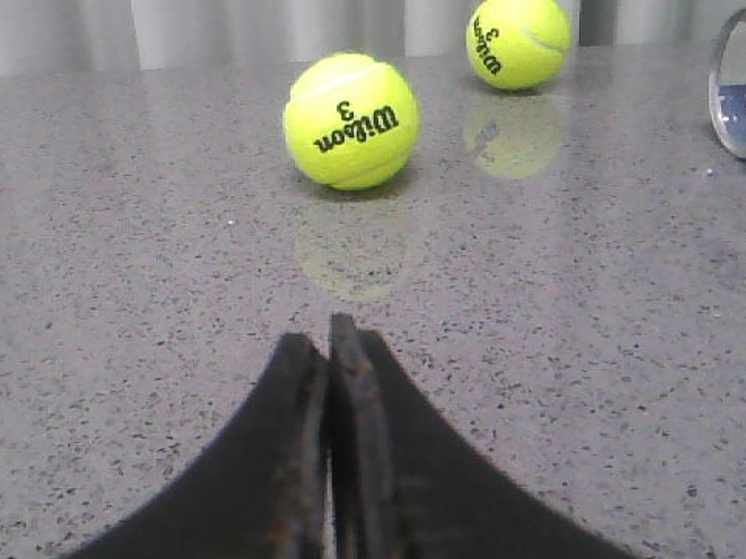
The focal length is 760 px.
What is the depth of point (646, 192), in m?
0.359
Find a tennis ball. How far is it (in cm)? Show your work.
Position in the image: (349, 113)
Opposite edges: (290, 101), (414, 143)
Apparent size = √((414 - 290)² + (143 - 101)²) = 131 px
Actual size ≈ 6.1 cm
Distance from the camera = focal length × actual size / apparent size = 760 × 6.1 / 131 = 35.4 cm
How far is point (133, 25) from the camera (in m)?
0.606
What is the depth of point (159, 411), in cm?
23.4
